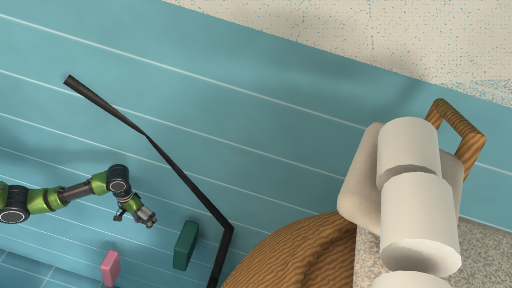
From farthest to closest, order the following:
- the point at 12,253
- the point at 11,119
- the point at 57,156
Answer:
the point at 12,253 → the point at 57,156 → the point at 11,119

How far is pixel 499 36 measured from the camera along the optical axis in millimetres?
823

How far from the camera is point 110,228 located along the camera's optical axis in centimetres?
186.7

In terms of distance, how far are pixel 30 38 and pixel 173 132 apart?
48.2 cm

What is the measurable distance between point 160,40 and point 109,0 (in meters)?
0.151

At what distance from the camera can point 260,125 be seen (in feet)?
3.821

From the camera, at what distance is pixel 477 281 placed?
2.035 ft

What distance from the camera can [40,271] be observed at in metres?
2.365

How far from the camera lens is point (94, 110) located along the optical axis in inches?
50.94

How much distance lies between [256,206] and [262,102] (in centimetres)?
49.6

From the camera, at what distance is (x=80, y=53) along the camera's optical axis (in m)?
1.132

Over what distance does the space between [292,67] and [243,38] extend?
0.461 feet

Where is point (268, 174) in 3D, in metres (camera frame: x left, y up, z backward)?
(-0.041, -0.100, -1.314)

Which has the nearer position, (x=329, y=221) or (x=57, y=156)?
(x=329, y=221)

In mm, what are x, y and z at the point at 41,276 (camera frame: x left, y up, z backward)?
(1261, -779, -2347)

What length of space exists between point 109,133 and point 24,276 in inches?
59.95

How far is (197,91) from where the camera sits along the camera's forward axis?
1129mm

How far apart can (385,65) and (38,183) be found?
1.516 meters

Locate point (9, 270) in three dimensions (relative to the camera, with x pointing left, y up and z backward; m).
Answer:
(1.442, -0.740, -2.336)

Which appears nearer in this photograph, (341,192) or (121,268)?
(341,192)

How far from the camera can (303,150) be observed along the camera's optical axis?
1.196 m

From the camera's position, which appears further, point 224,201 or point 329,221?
point 224,201

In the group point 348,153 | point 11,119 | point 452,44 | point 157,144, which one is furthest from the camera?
point 11,119
